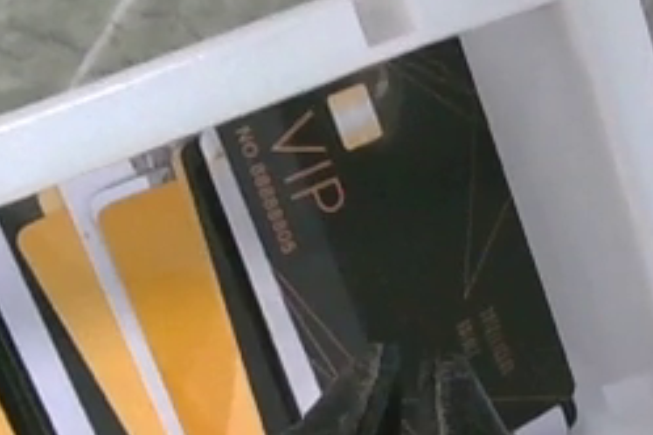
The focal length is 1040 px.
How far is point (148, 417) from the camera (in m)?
0.197
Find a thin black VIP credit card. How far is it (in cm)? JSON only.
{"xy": [373, 187], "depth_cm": 20.2}
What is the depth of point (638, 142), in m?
0.148
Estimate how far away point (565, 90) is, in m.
0.154
